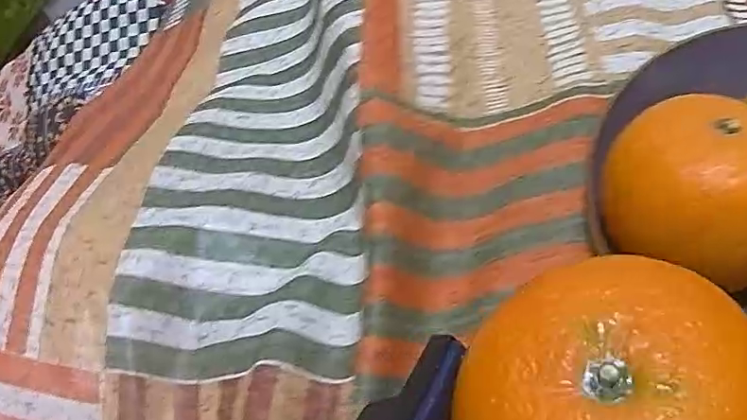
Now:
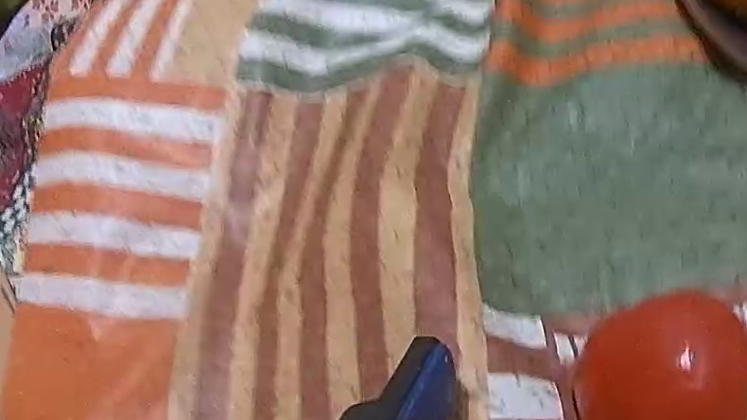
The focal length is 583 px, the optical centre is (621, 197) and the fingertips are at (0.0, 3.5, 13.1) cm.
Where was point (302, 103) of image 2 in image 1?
[178, 389]
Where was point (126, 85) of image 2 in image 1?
[5, 362]
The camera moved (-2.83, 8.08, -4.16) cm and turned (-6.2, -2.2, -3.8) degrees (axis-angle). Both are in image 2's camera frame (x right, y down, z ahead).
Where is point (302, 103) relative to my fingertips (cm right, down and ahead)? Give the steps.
In image 1: (178, 389)
Lens distortion: too large to triangulate
Depth ≈ 21.2 cm
Right of the camera ≈ -13.2 cm
Down from the camera ≈ -3.9 cm
Offset = (right, down, depth) - fingertips = (-13.2, -3.9, 21.2) - (0.0, 3.5, 13.1) = (-13.2, -7.4, 8.1) cm
Is that point where the fingertips would close? no
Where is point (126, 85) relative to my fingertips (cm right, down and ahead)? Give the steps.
In image 1: (5, 362)
Lens distortion: too large to triangulate
Depth ≈ 17.4 cm
Right of the camera ≈ -20.7 cm
Down from the camera ≈ -4.7 cm
Offset = (right, down, depth) - fingertips = (-20.7, -4.7, 17.4) - (0.0, 3.5, 13.1) = (-20.7, -8.2, 4.3) cm
Is that point where the fingertips would close? no
